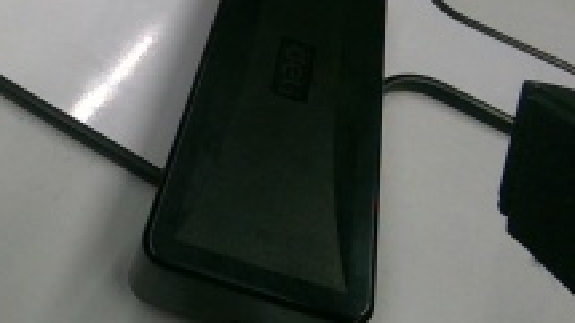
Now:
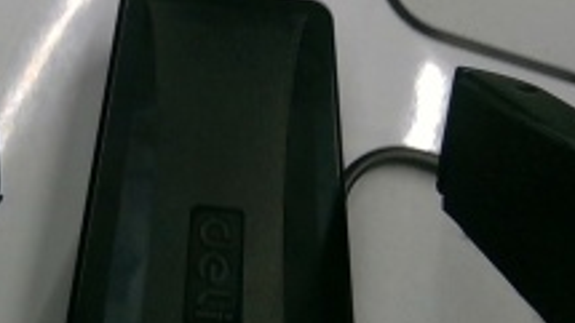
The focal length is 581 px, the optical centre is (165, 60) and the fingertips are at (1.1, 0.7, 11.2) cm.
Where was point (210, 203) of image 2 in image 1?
[294, 38]
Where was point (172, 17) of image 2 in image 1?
out of view
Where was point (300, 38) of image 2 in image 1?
out of view
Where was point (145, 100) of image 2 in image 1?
out of view
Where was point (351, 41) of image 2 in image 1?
[397, 8]
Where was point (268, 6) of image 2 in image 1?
out of view
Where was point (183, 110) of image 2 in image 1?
out of view
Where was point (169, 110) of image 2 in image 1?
out of view
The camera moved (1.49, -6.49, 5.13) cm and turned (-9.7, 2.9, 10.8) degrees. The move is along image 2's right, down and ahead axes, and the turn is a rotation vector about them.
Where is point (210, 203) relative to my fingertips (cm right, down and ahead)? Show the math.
In image 1: (294, 38)
Lens distortion: small
Without the rotation = (294, 38) rotated by (9.7, -2.9, -10.8) degrees = (250, -82)
Parallax in y = -82 − 203 = -285 px
Pixels from centre = -82 − 60 = -142 px
Depth = (focal length × move down − pixels from centre × move ahead) ÷ parallax = (581 × (-6.49) − (-142) × 5.13) ÷ (-285) = (-3770.69 − (-728.46)) ÷ (-285) = -3042.23 ÷ (-285) = 10.7 cm
Right of the camera = (x − centre x) × depth ÷ focal length = (210 − 165) × 10.7 ÷ 581 = 0.8 cm
Down from the camera = (y − centre y) × depth ÷ focal length = (203 − 60) × 10.7 ÷ 581 = 2.6 cm
From the fingertips = (right, down, depth) − fingertips = (0.8, 2.6, 10.7) − (1.1, 0.7, 11.2) = (-0.3, 1.9, -0.5) cm
If I closed now, would that point be between the fingertips? maybe
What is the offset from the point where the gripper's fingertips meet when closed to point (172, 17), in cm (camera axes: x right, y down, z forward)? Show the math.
In image 1: out of view, so can't triangulate
Depth ≈ 12.7 cm
Right of the camera = (x − centre x) × depth ÷ focal length = (172 − 165) × 12.7 ÷ 581 = 0.2 cm
Down from the camera = (y − centre y) × depth ÷ focal length = (17 − 60) × 12.7 ÷ 581 = -0.9 cm
From the fingertips = (right, down, depth) − fingertips = (0.2, -0.9, 12.7) − (1.1, 0.7, 11.2) = (-0.9, -1.6, 1.5) cm
If I closed now, would that point be between the fingertips? no
